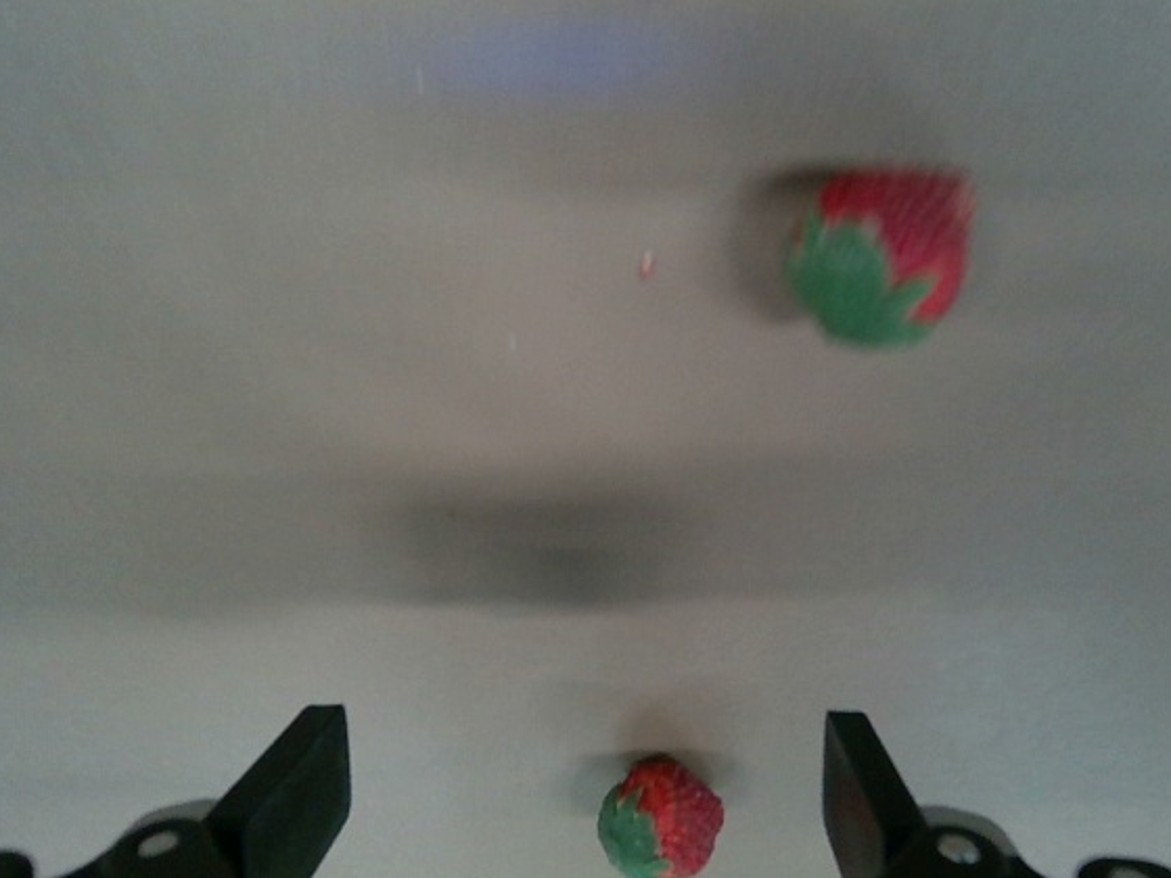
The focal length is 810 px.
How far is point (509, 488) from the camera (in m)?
0.189
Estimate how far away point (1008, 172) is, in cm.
15.5
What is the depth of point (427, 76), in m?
0.143
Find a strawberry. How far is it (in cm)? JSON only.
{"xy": [663, 816], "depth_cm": 22.5}
